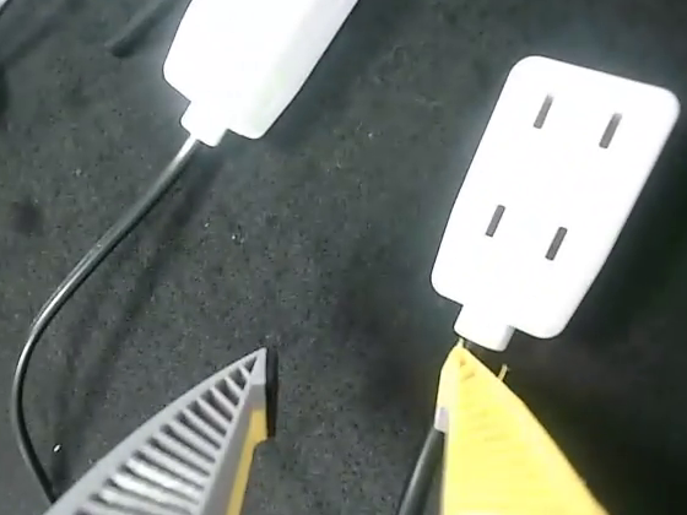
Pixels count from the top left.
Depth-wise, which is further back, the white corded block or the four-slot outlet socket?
the white corded block
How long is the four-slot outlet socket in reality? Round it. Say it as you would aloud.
two inches
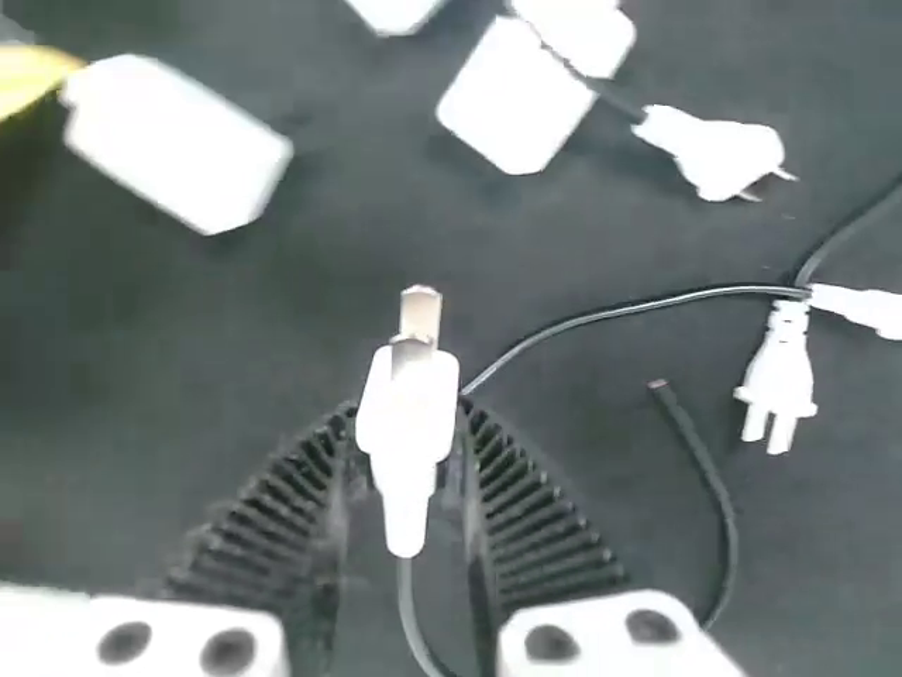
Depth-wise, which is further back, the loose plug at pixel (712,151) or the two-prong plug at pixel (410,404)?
the loose plug
